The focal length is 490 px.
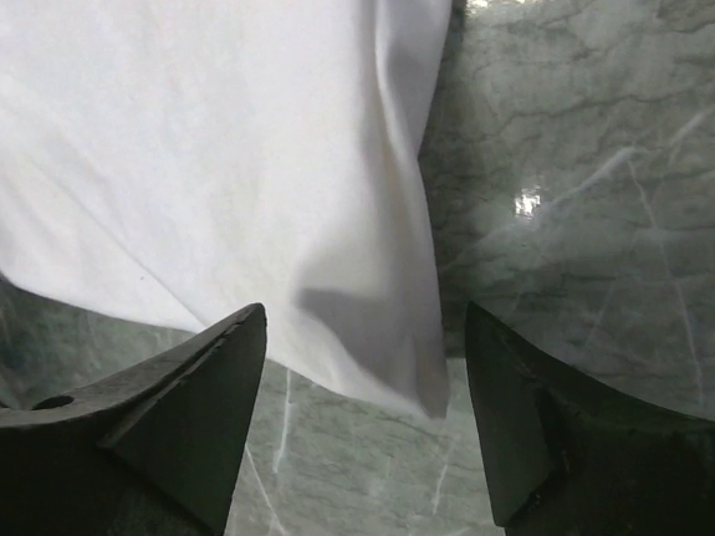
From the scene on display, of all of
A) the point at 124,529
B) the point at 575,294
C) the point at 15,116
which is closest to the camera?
the point at 124,529

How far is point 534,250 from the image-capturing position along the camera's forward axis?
0.129 metres

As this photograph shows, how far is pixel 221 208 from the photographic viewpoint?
165mm

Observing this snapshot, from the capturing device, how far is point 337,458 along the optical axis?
0.220 m

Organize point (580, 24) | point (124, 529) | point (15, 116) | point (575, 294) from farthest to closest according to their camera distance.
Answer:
1. point (15, 116)
2. point (575, 294)
3. point (580, 24)
4. point (124, 529)

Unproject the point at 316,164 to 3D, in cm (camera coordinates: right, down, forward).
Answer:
(-1.1, -2.7, 13.0)

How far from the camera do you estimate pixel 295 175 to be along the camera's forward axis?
0.452 feet

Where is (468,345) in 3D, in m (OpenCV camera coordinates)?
(0.033, 0.023, 0.142)

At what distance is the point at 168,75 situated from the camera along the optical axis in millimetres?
158

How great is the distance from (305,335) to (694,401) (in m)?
0.110

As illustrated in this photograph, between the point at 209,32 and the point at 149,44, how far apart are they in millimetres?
28

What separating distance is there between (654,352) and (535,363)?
0.050 meters

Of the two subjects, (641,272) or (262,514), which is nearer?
(641,272)

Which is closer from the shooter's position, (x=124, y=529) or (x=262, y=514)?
(x=124, y=529)

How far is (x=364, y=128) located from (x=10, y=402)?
20.94 inches

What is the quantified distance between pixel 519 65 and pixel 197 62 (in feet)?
0.313

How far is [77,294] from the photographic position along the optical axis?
0.252 m

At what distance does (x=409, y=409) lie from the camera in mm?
140

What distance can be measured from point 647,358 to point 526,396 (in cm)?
6.1

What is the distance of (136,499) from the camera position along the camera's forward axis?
0.246ft

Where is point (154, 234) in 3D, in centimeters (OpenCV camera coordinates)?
(-7.9, -1.3, 19.4)

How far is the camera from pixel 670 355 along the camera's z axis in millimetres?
120

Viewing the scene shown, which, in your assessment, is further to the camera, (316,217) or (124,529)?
(316,217)
